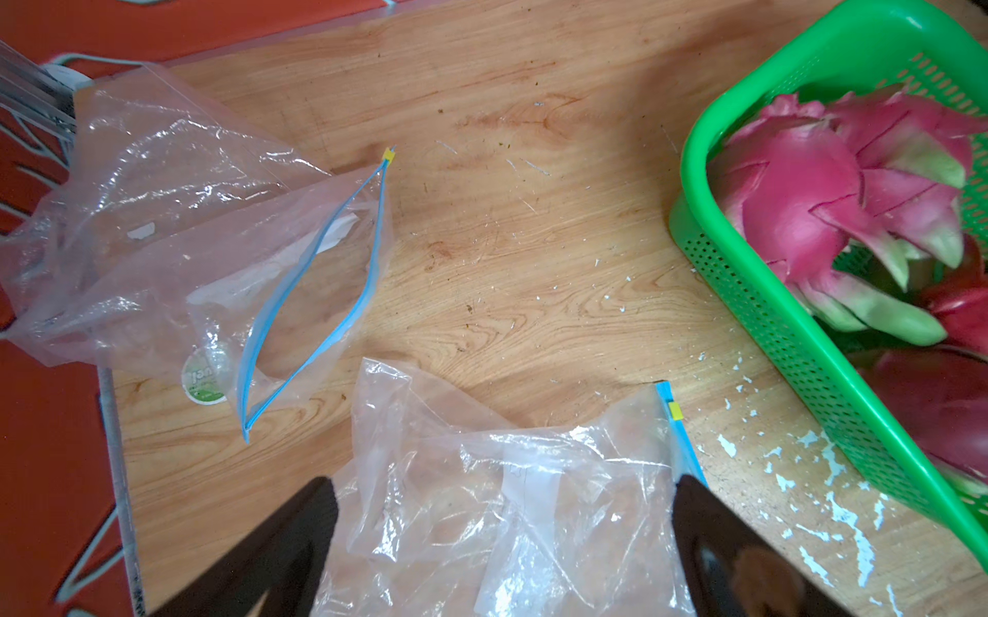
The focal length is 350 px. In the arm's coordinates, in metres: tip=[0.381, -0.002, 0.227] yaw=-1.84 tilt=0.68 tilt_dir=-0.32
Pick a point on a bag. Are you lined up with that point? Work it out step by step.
Bag: at (173, 196)
Where the gripper would land, going straight down: (490, 415)
Offset right in the picture ~ -0.291 m
Offset up in the picture ~ 0.182 m
Picture right, in the arm's axes = (cos(yaw), sin(yaw)) = (cos(-1.84), sin(-1.84)) = (-0.266, -0.964)
Picture up, in the arm's axes = (-sin(yaw), cos(yaw)) = (0.964, -0.266)
Move = offset right * picture right + offset up * picture up = -0.291 * (-0.266, -0.964) + 0.182 * (0.964, -0.266) = (0.253, 0.232) m
Goal = tip + move = (0.381, -0.002) + (0.253, 0.232) = (0.634, 0.230) m
Length of the move = sqrt(0.253**2 + 0.232**2) = 0.343 m
Lined up (within 0.02 m)? 0.343 >= 0.02, so no
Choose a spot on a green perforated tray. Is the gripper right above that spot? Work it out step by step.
Green perforated tray: at (876, 43)
Where the gripper would land, going straight down: (490, 415)
Offset right in the picture ~ 0.323 m
Offset up in the picture ~ 0.285 m
Picture right, in the arm's axes = (cos(yaw), sin(yaw)) = (cos(-1.84), sin(-1.84)) = (-0.266, -0.964)
Picture up, in the arm's axes = (-sin(yaw), cos(yaw)) = (0.964, -0.266)
Move = offset right * picture right + offset up * picture up = 0.323 * (-0.266, -0.964) + 0.285 * (0.964, -0.266) = (0.189, -0.387) m
Goal = tip + move = (0.381, -0.002) + (0.189, -0.387) = (0.570, -0.389) m
Length of the move = sqrt(0.189**2 + (-0.387)**2) = 0.431 m
Lined up (within 0.02 m)? 0.431 >= 0.02, so no
